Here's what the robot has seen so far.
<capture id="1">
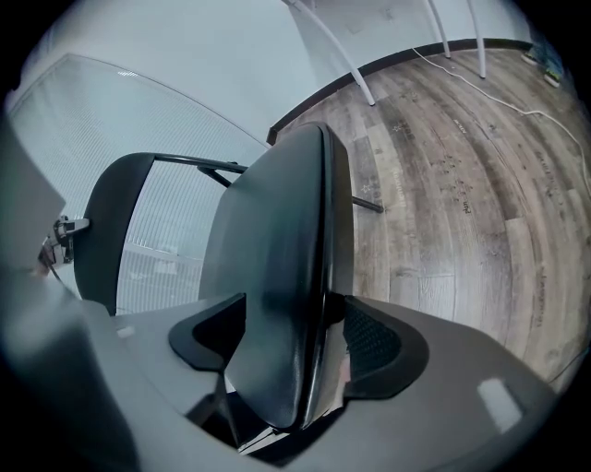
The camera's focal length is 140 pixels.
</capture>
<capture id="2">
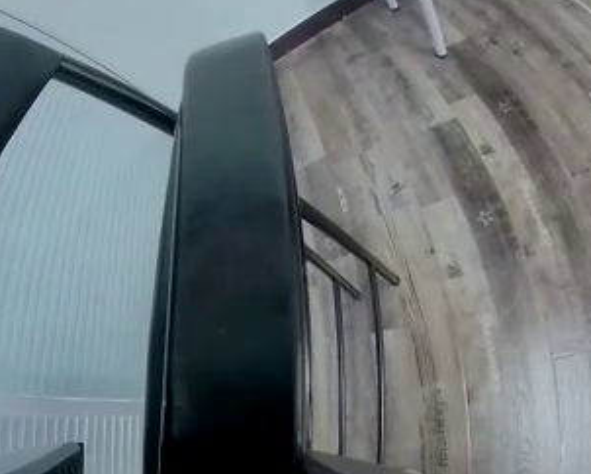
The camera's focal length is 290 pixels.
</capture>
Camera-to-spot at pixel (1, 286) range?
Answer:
About 35.4 centimeters.
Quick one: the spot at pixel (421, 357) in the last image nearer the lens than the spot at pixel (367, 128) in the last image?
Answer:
yes
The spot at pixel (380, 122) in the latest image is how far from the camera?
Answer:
The camera is 87.2 centimeters from the spot at pixel (380, 122) in the latest image.
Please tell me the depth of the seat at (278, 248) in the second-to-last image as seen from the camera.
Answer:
About 11.8 centimeters from the camera.
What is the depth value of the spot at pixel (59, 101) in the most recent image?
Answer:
Roughly 64.0 centimeters from the viewpoint.
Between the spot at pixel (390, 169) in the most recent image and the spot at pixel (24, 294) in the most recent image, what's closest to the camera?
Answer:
It's the spot at pixel (24, 294) in the most recent image.
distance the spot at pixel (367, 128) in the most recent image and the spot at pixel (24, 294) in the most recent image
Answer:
Approximately 95.9 centimeters.
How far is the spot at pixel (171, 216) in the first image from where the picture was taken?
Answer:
It's roughly 59.1 centimeters from the lens.
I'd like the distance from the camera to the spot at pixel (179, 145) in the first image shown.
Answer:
Its depth is about 61.8 centimeters.
